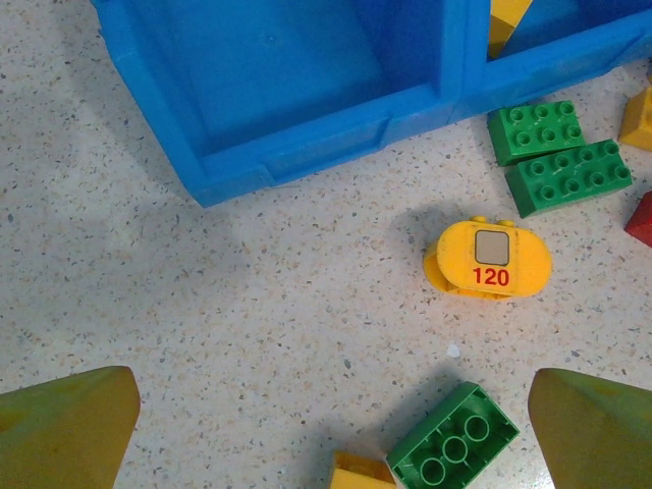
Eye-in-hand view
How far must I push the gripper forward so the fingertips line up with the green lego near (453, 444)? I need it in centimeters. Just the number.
7.3
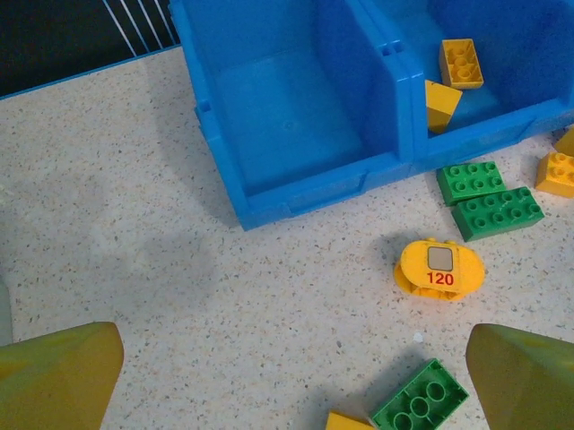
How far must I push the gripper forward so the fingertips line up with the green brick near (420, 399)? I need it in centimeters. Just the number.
9.4
